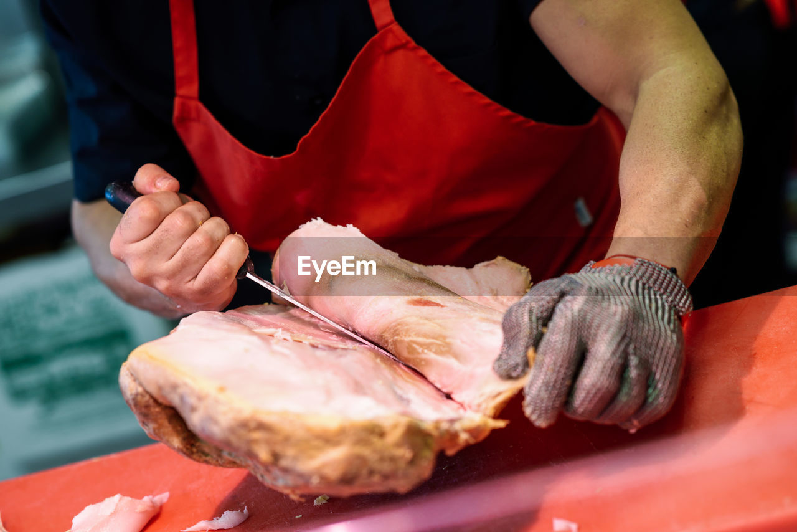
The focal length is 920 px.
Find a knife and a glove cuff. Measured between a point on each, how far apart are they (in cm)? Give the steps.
Knife: at (246, 270), depth ~ 91.2 cm
Glove cuff: at (651, 281), depth ~ 75.5 cm
Gap across the image ~ 36.0 cm
Depth gap = 91.2 - 75.5 = 15.7 cm
Total distance = sqrt(gap across the image**2 + depth gap**2) = sqrt(36.0**2 + 15.7**2) = 39.3 cm
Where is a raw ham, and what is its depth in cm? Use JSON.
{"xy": [333, 378], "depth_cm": 71.4}
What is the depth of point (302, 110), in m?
1.073
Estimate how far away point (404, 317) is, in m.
0.819
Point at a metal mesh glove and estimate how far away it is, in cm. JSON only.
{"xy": [598, 344], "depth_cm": 69.9}
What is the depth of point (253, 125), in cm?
109.9
